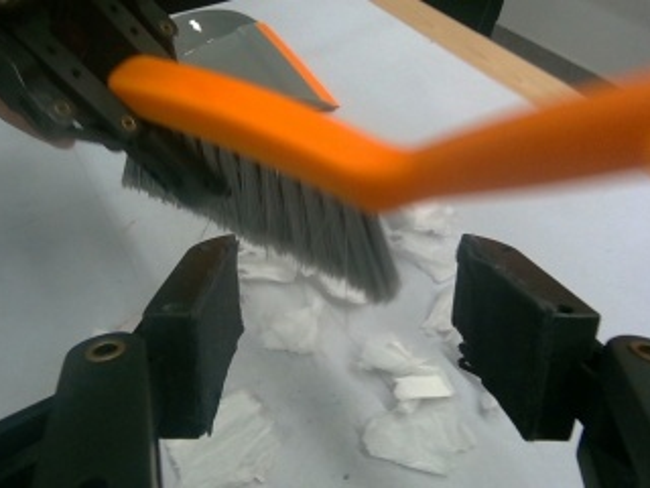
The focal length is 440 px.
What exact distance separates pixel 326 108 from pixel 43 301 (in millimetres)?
271

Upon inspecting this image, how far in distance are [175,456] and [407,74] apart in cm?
39.9

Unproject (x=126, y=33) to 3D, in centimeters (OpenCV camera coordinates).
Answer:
(-7.6, -8.0, 16.5)

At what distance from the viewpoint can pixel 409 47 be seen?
48.7cm

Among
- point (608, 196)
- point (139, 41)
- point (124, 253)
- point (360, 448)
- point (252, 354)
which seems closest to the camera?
point (139, 41)

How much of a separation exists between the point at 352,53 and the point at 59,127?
14.97 inches

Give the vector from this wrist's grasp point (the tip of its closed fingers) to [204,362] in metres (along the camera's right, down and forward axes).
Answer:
(-0.024, 0.013, -0.041)

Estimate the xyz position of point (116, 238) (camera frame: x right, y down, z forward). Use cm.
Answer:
(-14.4, -0.4, 30.0)

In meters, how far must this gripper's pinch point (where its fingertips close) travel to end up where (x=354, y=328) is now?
0.164

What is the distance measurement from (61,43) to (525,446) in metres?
0.281

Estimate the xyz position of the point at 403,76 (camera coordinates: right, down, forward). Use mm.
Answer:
(79, -171, 452)

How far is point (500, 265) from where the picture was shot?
0.283ft

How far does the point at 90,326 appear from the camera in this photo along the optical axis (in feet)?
0.850

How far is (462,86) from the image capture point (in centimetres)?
44.5

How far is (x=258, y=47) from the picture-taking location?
0.462 meters

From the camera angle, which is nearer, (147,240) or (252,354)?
(252,354)

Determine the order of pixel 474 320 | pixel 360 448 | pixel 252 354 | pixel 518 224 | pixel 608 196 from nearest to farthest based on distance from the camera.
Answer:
pixel 474 320, pixel 360 448, pixel 252 354, pixel 518 224, pixel 608 196

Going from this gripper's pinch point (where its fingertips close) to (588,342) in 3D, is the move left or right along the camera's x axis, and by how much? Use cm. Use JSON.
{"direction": "right", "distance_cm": 3.7}

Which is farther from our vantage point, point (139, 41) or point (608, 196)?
point (608, 196)

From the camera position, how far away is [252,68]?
44.1 cm

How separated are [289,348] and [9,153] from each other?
28.2cm

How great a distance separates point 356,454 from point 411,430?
32 mm

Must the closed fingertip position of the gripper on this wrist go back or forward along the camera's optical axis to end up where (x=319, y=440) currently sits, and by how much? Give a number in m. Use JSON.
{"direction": "forward", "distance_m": 0.116}

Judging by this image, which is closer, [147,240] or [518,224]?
[147,240]

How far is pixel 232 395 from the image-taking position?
240mm

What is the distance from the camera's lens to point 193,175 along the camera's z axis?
173mm

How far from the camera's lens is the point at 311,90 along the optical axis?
0.417 m
